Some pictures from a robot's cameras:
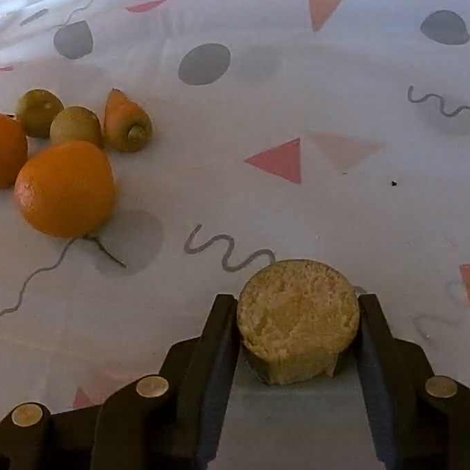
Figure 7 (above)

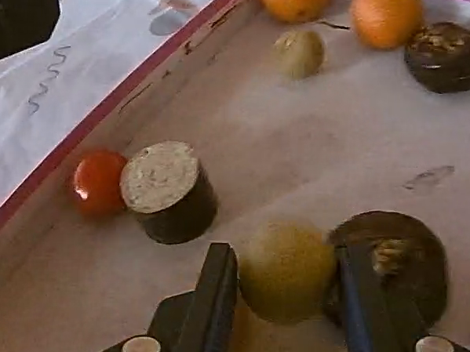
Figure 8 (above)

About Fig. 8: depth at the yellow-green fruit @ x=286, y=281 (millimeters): 107
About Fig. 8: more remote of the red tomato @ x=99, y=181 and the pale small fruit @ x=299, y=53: pale small fruit
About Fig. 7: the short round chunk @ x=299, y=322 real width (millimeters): 31
